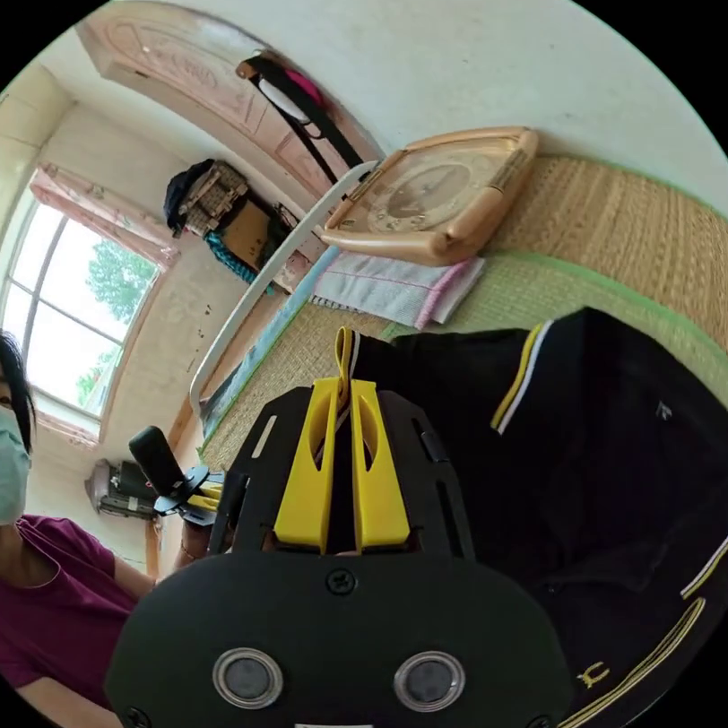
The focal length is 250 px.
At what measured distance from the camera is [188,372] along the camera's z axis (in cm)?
246.8

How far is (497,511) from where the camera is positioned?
0.569 feet

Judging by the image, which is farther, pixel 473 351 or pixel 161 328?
pixel 161 328

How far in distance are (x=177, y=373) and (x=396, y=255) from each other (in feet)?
9.887

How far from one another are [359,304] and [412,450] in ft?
1.109

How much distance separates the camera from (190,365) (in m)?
2.450

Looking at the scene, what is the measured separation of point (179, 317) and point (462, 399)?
282.1 centimetres

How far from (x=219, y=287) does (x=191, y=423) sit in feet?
5.513

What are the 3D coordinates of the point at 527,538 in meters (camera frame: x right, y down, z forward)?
(0.136, 0.135, 0.146)

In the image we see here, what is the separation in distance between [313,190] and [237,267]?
899mm

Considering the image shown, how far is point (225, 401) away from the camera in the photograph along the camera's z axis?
1.938 feet

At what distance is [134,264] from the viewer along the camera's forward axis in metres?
1.705

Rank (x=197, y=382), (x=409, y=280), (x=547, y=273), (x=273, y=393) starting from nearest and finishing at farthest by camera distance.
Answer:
(x=547, y=273) < (x=409, y=280) < (x=273, y=393) < (x=197, y=382)

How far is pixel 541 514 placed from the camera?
0.486 ft

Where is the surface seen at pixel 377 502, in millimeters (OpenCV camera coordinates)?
(4, 39, 64)

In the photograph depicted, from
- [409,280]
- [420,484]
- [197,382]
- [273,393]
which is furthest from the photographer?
[197,382]

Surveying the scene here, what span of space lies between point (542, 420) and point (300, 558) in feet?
0.703

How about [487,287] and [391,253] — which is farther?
[391,253]

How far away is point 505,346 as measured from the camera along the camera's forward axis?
9.14 inches

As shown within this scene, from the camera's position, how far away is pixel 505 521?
6.50 inches

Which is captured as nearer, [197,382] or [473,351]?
[473,351]

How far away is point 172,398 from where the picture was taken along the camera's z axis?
2.480m

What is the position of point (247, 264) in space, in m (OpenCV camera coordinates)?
(-0.922, -0.814, 1.797)
